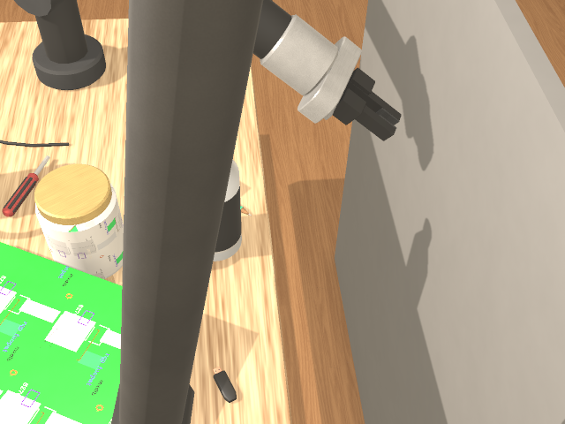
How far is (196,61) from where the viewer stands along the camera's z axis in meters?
0.226

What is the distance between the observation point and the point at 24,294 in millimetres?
724

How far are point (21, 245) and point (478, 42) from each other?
57.4 cm

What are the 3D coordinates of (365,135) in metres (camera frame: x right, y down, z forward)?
(0.154, -0.142, 1.276)

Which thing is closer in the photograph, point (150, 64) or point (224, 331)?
point (150, 64)

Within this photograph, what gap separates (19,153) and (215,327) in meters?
0.389

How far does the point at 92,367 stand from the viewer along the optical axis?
67.2 centimetres

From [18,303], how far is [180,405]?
1.117ft

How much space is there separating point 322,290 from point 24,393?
3.546ft

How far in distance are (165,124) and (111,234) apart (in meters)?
0.540

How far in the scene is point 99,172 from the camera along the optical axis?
2.482ft

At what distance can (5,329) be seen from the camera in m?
0.697

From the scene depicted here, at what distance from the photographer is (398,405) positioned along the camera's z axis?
114.1cm

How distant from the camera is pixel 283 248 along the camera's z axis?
175.9 cm

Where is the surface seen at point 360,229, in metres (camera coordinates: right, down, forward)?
(0.156, 0.034, 1.374)

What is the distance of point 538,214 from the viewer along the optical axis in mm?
582

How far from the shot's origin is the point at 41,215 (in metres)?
0.731

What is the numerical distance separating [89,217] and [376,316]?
69.0 cm

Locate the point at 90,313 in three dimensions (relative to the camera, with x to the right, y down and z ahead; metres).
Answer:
(-0.197, 0.104, 0.711)
